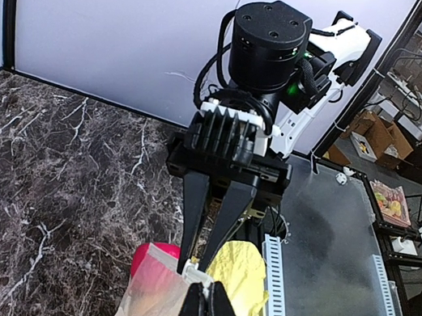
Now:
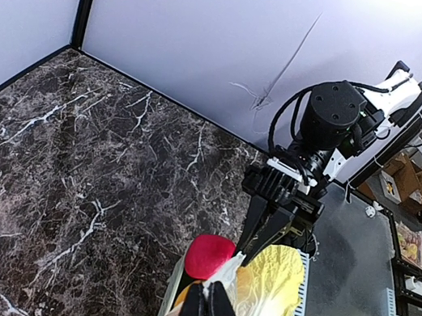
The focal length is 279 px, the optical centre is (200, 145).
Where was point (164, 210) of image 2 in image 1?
[112, 221]
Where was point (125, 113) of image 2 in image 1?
[61, 126]
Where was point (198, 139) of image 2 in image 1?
[141, 138]
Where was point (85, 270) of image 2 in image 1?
[41, 298]
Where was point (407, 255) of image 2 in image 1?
[390, 213]
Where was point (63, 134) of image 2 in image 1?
[1, 161]
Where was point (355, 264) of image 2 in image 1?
[333, 237]
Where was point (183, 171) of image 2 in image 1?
[128, 175]
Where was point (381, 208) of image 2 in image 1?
[352, 172]
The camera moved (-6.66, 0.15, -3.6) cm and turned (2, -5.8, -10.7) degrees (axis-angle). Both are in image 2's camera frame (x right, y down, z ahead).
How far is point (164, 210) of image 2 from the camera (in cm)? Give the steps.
Same point in image 1: (112, 221)
Lens distortion: too large to triangulate
Depth by eye ≈ 52.8 cm
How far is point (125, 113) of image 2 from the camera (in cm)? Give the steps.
Same point in image 1: (61, 126)
Lens distortion: too large to triangulate
Depth by eye ≈ 65.9 cm
